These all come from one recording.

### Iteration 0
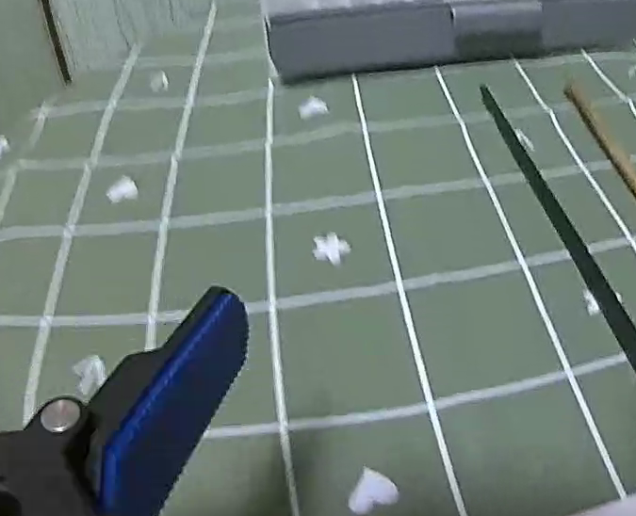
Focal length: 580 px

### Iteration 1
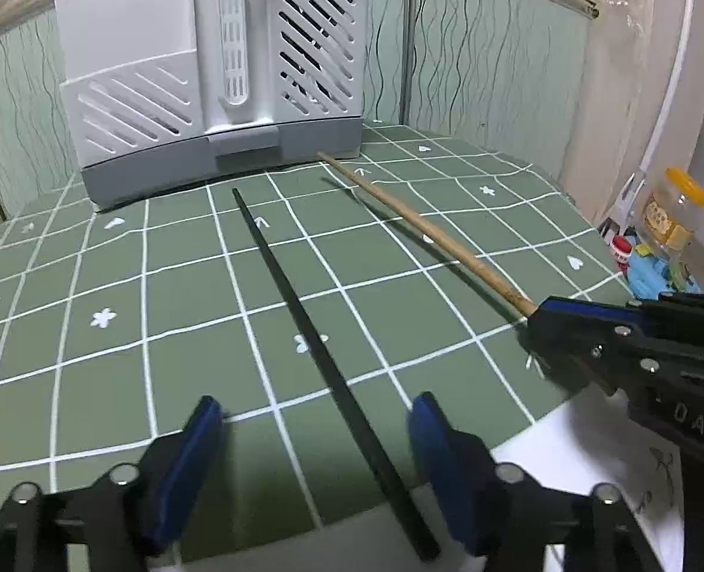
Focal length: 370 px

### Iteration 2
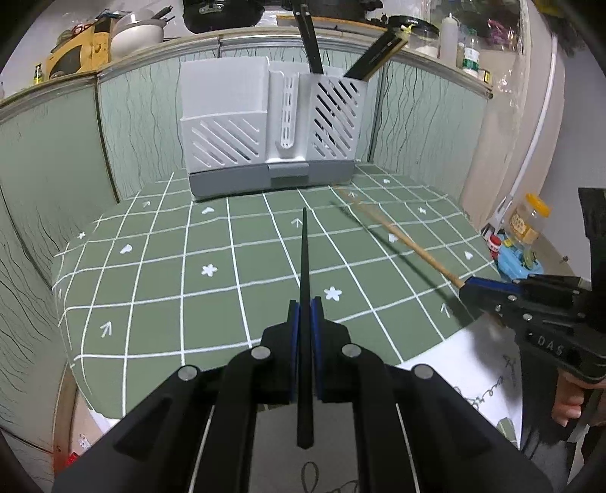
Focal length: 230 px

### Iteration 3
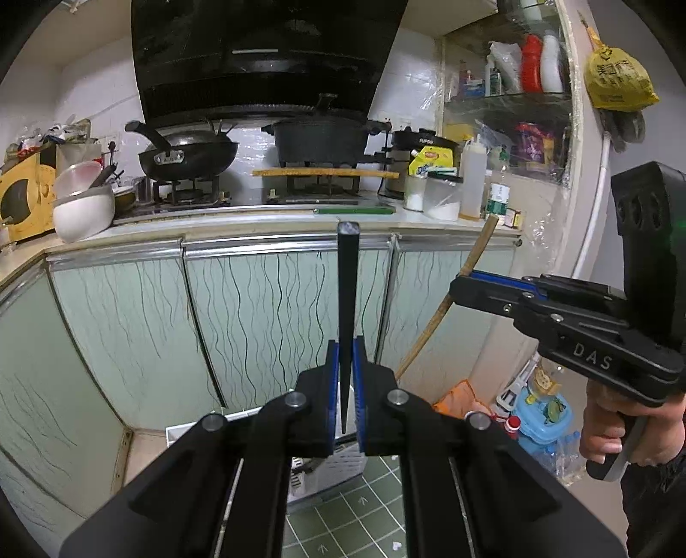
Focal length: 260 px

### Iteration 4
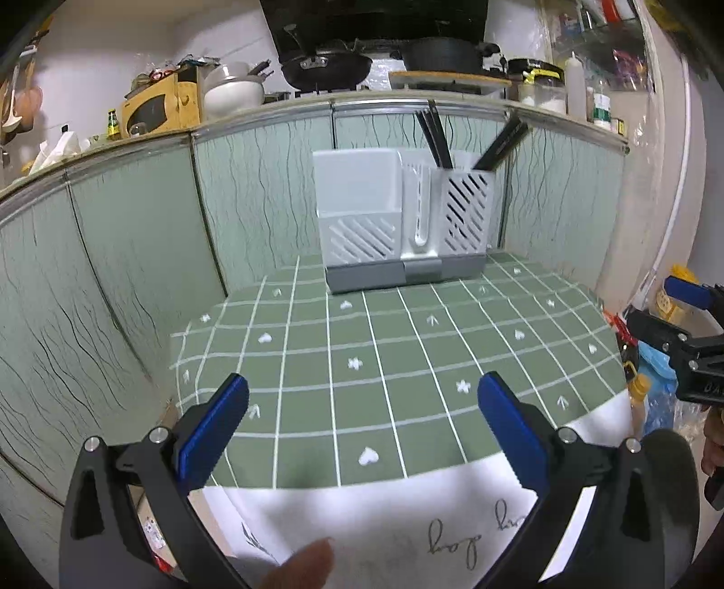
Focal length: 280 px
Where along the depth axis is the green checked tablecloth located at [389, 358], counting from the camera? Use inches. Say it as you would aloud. Eleven inches.
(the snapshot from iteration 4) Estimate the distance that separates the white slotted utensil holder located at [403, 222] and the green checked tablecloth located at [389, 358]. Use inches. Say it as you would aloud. Seven inches.
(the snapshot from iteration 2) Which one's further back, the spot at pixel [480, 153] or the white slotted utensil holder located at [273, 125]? The spot at pixel [480, 153].
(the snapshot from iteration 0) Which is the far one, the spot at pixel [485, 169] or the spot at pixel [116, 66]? The spot at pixel [116, 66].
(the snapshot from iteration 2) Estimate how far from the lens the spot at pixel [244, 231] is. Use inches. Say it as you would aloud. Nine inches.
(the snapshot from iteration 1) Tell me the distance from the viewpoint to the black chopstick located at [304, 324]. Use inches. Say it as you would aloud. Six inches.
